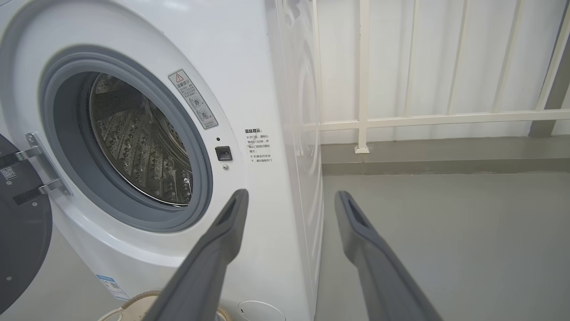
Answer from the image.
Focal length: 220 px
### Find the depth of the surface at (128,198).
Approx. 18.5 in

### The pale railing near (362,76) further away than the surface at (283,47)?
Yes

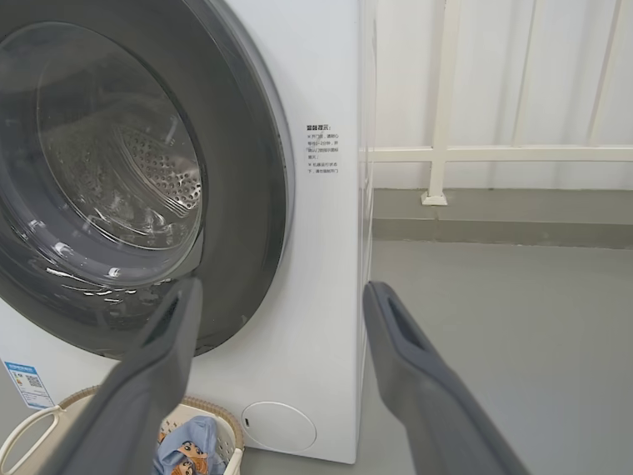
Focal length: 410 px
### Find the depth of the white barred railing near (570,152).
Approx. 45.0 in

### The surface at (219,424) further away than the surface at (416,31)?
No

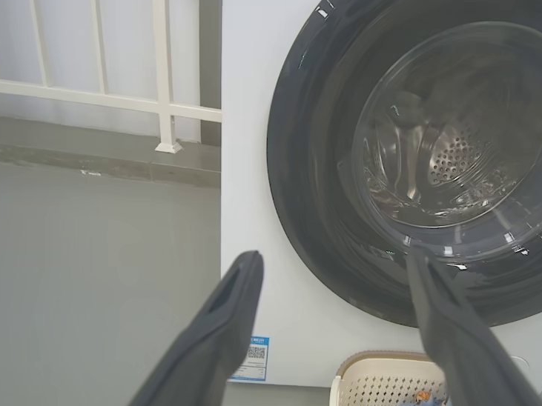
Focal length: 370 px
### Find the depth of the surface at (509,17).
Approx. 12.7 in

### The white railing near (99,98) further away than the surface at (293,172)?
Yes

